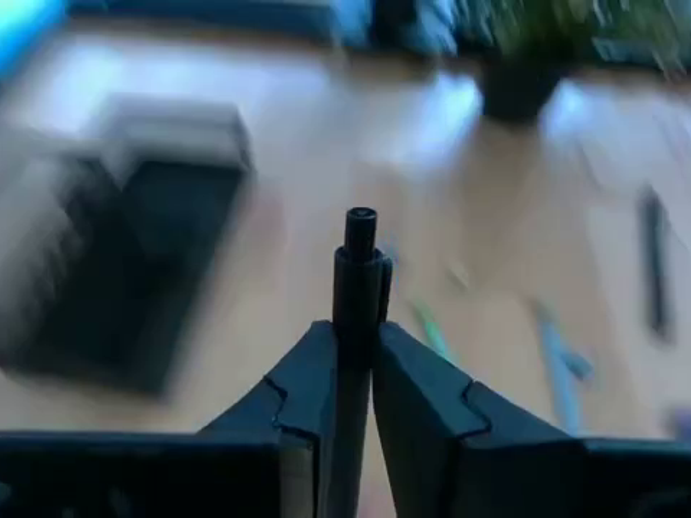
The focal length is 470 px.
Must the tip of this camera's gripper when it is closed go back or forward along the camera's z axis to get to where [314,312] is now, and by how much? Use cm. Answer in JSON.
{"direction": "forward", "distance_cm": 19.8}

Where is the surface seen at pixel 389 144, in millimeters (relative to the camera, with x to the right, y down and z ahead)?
(38, -102, 420)

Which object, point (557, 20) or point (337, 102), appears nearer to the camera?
point (557, 20)

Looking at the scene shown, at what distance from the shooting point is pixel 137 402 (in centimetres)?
26.2

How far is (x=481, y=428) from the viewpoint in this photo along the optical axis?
0.062m

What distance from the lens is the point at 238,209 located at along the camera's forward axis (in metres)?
0.359

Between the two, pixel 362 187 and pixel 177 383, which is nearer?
pixel 177 383

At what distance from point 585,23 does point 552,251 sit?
0.155 m

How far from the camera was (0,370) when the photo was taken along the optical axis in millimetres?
267

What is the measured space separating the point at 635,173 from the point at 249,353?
0.358 metres

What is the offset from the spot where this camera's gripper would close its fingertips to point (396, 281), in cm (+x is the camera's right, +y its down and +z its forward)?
(3.3, -0.4, 21.8)

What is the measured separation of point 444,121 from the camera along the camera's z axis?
446 millimetres

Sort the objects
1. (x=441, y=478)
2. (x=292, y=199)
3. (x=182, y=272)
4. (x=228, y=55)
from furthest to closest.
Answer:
(x=228, y=55), (x=292, y=199), (x=182, y=272), (x=441, y=478)

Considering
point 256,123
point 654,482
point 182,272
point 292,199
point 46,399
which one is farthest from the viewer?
point 256,123

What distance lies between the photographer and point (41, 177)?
275 millimetres

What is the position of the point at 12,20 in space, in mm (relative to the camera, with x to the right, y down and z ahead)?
(-357, -256, 471)

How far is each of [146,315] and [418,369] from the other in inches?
9.88

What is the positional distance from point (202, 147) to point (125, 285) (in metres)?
0.128

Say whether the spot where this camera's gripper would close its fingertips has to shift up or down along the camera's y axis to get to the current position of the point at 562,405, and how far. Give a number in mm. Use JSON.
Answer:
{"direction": "down", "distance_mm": 66}

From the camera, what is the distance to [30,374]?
0.266 meters

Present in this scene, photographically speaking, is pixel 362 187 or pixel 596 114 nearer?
pixel 362 187

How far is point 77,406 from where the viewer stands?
257mm

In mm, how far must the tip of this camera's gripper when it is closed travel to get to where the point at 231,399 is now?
183

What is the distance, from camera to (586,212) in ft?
1.252

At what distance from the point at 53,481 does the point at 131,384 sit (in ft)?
0.858

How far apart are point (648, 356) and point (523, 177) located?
168 mm

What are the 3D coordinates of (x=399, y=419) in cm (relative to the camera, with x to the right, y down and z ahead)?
(0.9, 2.8, 8.2)
